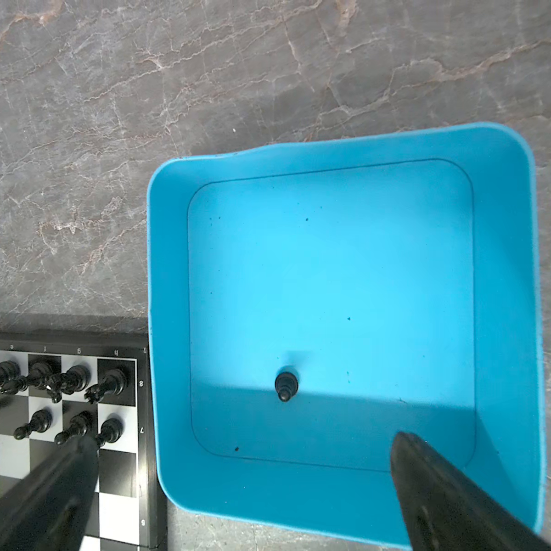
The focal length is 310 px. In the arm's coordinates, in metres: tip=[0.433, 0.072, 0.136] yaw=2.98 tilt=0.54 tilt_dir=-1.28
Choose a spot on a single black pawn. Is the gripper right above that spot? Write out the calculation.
Single black pawn: pixel (285, 384)
Spot straight below the gripper: (284, 355)
Offset right in the picture ≈ 0.002 m
Offset up in the picture ≈ -0.014 m
Picture right, in the arm's axes = (cos(yaw), sin(yaw)) = (cos(2.98), sin(2.98)) = (-0.987, 0.161)
Picture up, in the arm's axes = (-sin(yaw), cos(yaw)) = (-0.161, -0.987)
Move = offset right × picture right + offset up × picture up = 0.002 × (-0.987, 0.161) + (-0.014) × (-0.161, -0.987) = (0.000, 0.014) m
New position = tip + move = (0.433, 0.072) + (0.000, 0.014) = (0.433, 0.086) m
Length of the move = √(0.000² + 0.014²) = 0.014 m
Lined up (within 0.02 m)? 0.014 < 0.02, so yes
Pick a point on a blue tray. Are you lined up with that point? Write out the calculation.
Blue tray: pixel (503, 286)
Spot straight below the gripper: (284, 355)
Offset right in the picture ≈ 0.114 m
Offset up in the picture ≈ 0.046 m
Picture right, in the arm's axes = (cos(yaw), sin(yaw)) = (cos(2.98), sin(2.98)) = (-0.987, 0.161)
Picture up, in the arm's axes = (-sin(yaw), cos(yaw)) = (-0.161, -0.987)
Move = offset right × picture right + offset up × picture up = 0.114 × (-0.987, 0.161) + 0.046 × (-0.161, -0.987) = (-0.120, -0.027) m
New position = tip + move = (0.433, 0.072) + (-0.120, -0.027) = (0.313, 0.045) m
Length of the move = √((-0.120)² + (-0.027)²) = 0.123 m
Lined up (within 0.02 m)? 0.123 ≥ 0.02, so no
